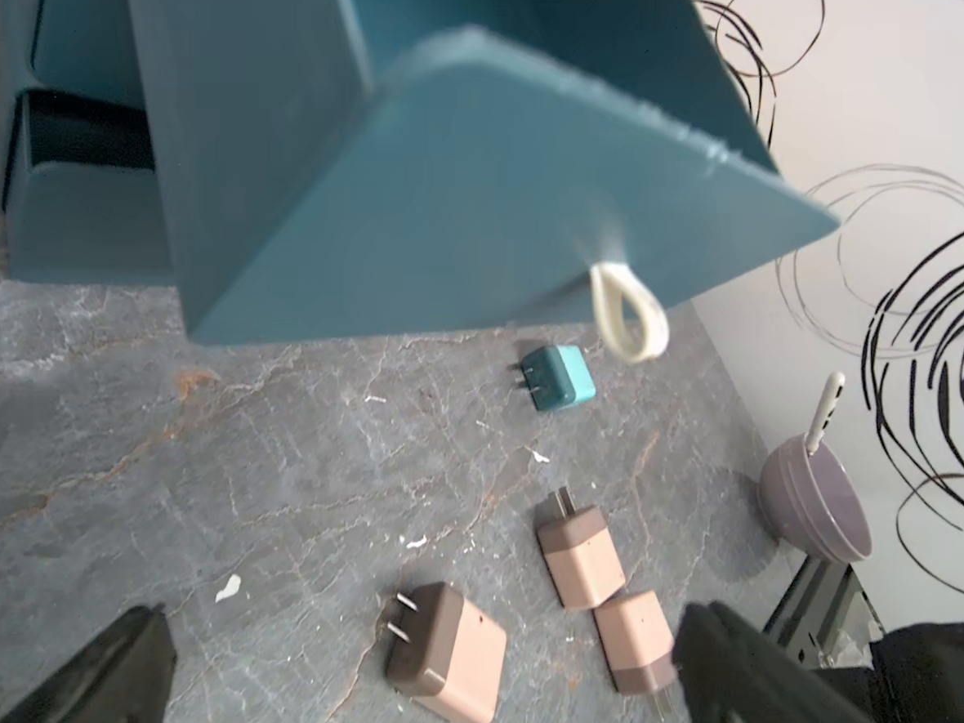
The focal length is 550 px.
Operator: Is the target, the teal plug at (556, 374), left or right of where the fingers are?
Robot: Pretty sure it's right.
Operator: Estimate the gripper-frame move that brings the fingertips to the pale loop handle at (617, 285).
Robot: Shift 0.045m to the right, 0.037m up and 0.055m forward.
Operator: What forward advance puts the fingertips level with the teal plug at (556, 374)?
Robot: 0.267m or so.
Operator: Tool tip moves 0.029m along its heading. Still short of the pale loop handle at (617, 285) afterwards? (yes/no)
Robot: yes
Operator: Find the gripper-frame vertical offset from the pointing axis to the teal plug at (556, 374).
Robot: For the arm to point straight at the teal plug at (556, 374), its up/down shift in the gripper's own frame is 0.121m down.
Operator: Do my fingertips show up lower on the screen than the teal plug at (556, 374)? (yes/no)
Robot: Yes.
